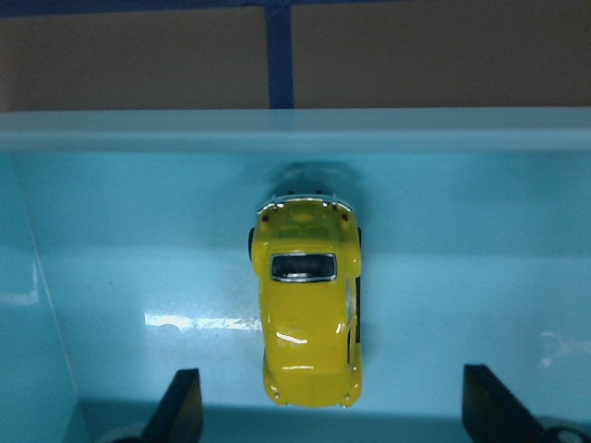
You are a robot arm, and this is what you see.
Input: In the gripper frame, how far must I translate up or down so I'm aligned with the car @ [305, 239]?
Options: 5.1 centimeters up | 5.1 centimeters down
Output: 5.1 centimeters up
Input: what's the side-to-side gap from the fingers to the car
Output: 0.9 centimeters to the left
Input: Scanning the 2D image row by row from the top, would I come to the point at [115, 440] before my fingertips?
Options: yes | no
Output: no
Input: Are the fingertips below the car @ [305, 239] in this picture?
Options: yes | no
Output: yes
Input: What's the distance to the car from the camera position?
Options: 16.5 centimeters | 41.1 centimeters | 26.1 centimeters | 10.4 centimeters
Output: 16.5 centimeters
